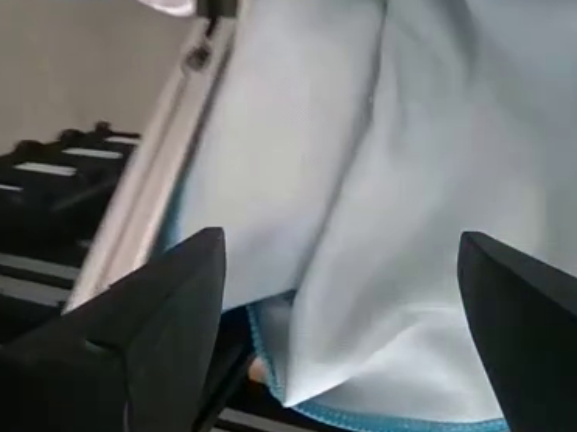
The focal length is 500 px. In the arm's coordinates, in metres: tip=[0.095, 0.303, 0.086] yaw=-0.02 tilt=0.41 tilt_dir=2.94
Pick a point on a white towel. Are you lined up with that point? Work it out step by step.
White towel: at (375, 143)
Spot straight below the gripper: (372, 212)
Error right in the picture ≈ -0.001 m
Error up in the picture ≈ 0.018 m
Picture right, in the arm's axes = (cos(yaw), sin(yaw)) = (cos(-0.02), sin(-0.02)) = (1.000, -0.020)
Picture up, in the arm's axes = (-sin(yaw), cos(yaw)) = (0.020, 1.000)
Move = error right × picture right + error up × picture up = -0.001 × (1.000, -0.020) + 0.018 × (0.020, 1.000) = (-0.001, 0.018) m
Target = tip + move = (0.095, 0.303) + (-0.001, 0.018) = (0.094, 0.321) m
Distance to move = √((-0.001)² + 0.018²) = 0.018 m
Lined up (within 0.02 m)? 0.018 < 0.02, so yes
